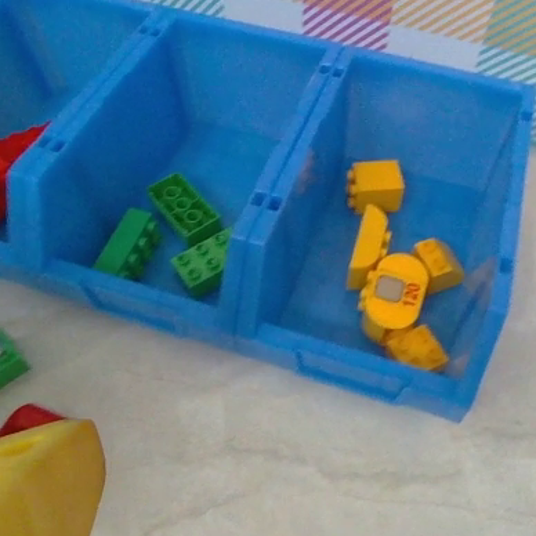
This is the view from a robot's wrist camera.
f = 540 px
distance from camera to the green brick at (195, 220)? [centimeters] Depth: 44 centimeters.
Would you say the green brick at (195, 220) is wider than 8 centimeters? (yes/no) no
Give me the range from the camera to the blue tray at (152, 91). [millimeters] Around 439 millimeters.
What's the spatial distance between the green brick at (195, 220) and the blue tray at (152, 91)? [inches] Around 4 inches, point to point.
